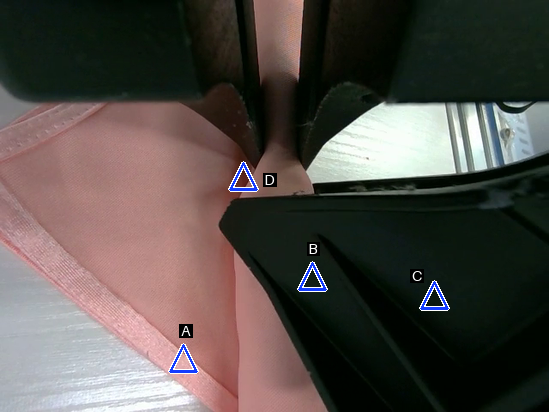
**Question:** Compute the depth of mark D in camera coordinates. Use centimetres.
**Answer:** 14.7

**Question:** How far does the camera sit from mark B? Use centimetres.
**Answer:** 8.7

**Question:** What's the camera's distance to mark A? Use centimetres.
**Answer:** 11.8

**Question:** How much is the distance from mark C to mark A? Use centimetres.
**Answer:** 8.9

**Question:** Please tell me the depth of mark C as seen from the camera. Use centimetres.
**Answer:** 7.0

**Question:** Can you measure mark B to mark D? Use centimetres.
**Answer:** 7.1

